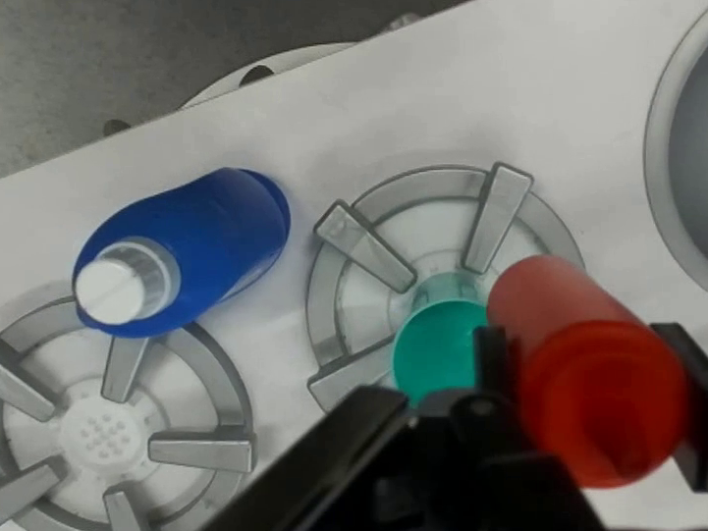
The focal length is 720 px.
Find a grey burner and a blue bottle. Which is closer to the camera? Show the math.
Grey burner: pixel (447, 219), depth ~ 32.4 cm
Blue bottle: pixel (190, 243), depth ~ 23.4 cm
Comparison: 23.4 < 32.4
Answer: blue bottle
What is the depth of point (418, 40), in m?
0.311
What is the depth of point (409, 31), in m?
0.310
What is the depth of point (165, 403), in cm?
33.9
